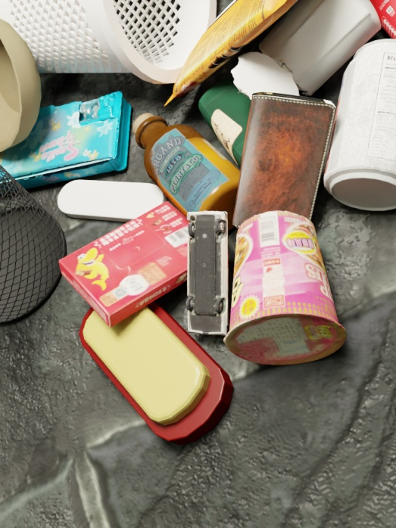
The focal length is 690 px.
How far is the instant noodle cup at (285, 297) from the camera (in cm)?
59.6
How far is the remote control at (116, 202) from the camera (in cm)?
76.2
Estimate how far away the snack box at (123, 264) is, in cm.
67.4
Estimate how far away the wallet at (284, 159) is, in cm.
61.7
